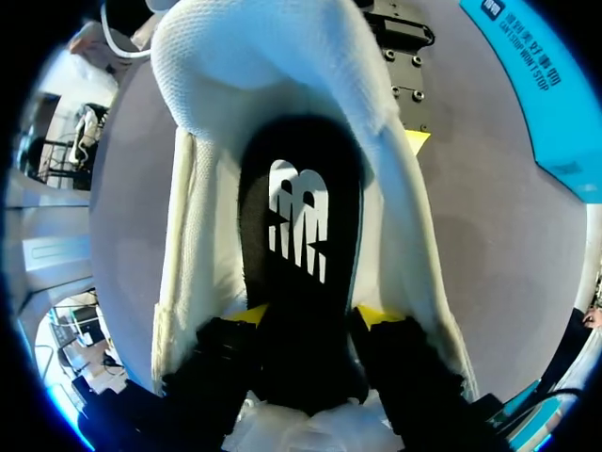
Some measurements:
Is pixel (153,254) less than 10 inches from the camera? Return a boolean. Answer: true
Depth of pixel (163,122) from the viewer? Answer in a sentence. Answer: Pixel (163,122) is at a depth of 5 inches.
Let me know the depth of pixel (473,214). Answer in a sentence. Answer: Pixel (473,214) lies at roughly 5 inches from the camera.
